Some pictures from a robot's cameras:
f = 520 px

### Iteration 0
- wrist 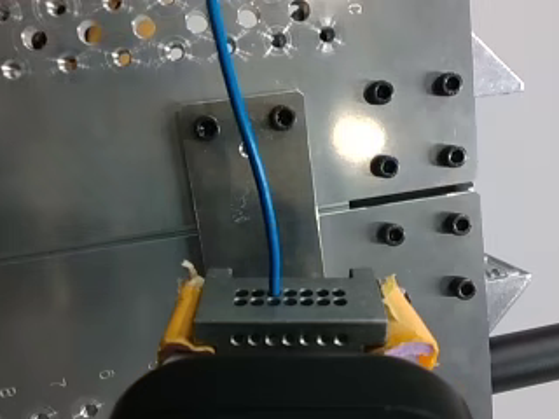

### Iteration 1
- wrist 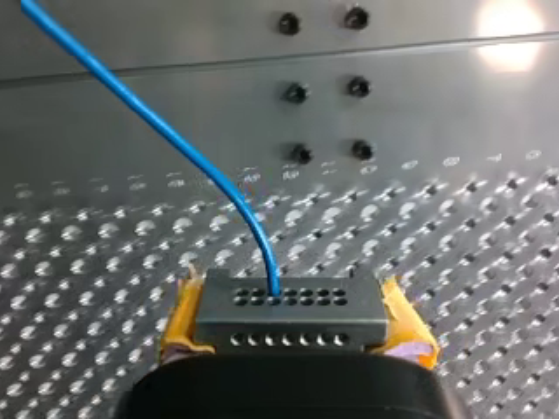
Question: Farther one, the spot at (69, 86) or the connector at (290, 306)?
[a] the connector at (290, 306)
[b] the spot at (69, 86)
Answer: b

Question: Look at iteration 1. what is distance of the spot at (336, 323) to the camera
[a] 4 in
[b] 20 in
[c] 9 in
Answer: a

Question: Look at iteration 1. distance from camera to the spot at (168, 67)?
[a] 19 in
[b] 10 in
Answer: b

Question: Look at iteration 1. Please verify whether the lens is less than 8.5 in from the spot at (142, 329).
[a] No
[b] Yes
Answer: a

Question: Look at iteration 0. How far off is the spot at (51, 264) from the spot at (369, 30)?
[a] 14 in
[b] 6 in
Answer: b

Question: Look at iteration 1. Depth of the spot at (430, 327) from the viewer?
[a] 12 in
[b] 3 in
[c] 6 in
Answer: a

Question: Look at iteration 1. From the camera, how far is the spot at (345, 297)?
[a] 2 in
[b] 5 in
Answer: b

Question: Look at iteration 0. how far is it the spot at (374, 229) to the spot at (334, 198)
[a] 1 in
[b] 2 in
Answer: a

